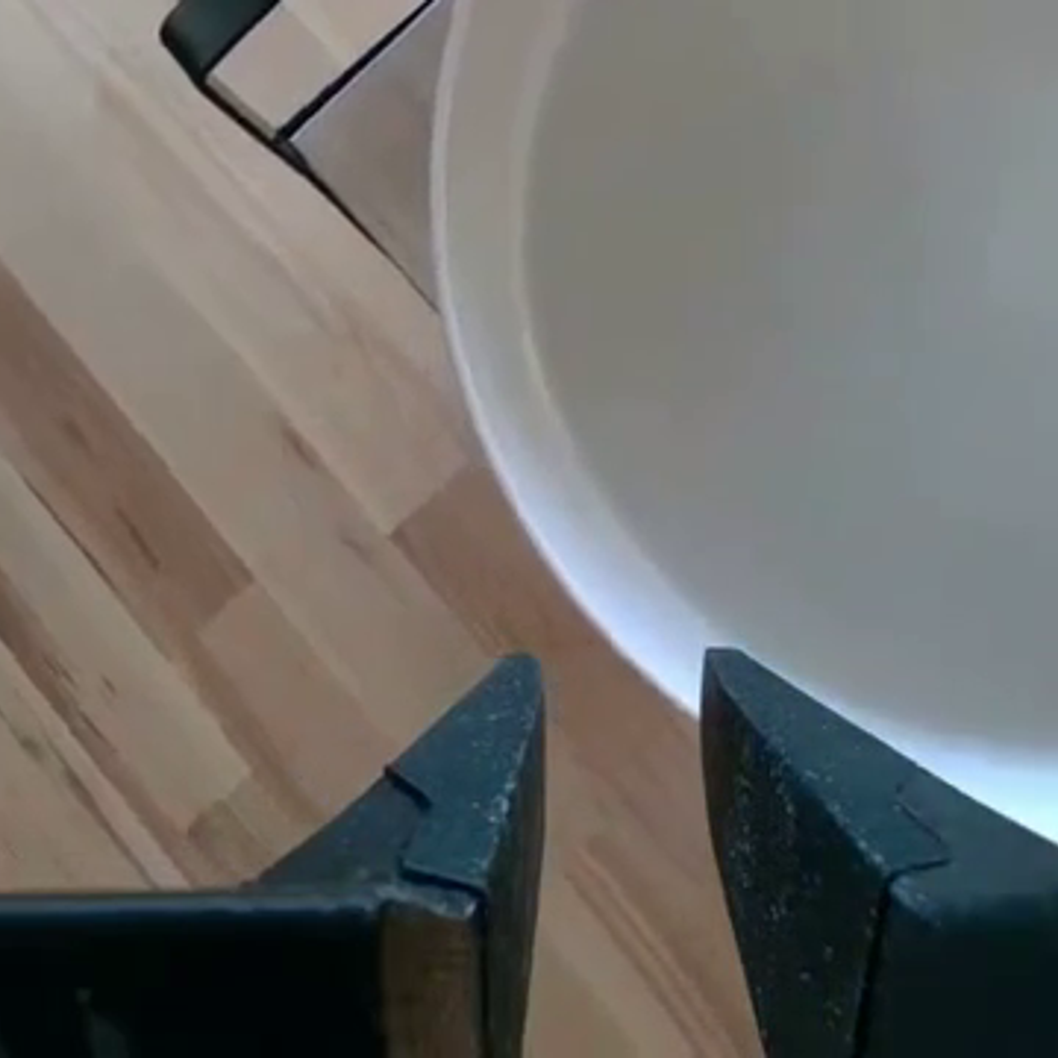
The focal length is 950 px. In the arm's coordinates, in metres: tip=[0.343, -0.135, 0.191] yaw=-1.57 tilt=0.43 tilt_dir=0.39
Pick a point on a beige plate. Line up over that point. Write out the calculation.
Beige plate: at (988, 354)
Where the gripper would land: (677, 610)
Error right in the image ≈ 0.054 m
Error up in the image ≈ 0.049 m
Image right, in the arm's axes = (cos(yaw), sin(yaw)) = (cos(-1.57), sin(-1.57)) = (0.001, -1.000)
Image up, in the arm's axes = (-sin(yaw), cos(yaw)) = (1.000, 0.001)
Move = error right × image right + error up × image up = 0.054 × (0.001, -1.000) + 0.049 × (1.000, 0.001) = (0.049, -0.054) m
Goal = tip + move = (0.343, -0.135) + (0.049, -0.054) = (0.392, -0.189) m
Distance to move = √(0.049² + (-0.054)²) = 0.073 m
Already lined up (within 0.02 m)? 0.073 ≥ 0.02, so no
